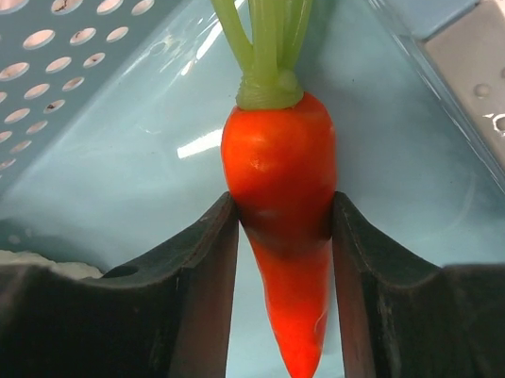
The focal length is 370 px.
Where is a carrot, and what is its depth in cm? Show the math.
Position in the image: (278, 161)
Endpoints: (222, 158), (334, 152)
Apparent size = √((334 − 222)² + (158 − 152)²) = 112 px
Actual size ≈ 3.8 cm
Distance = focal length × actual size / apparent size = 370 × 3.8 / 112 = 12.6 cm
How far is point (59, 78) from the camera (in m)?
0.13
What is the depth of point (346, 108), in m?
0.14
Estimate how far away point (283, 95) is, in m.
0.12
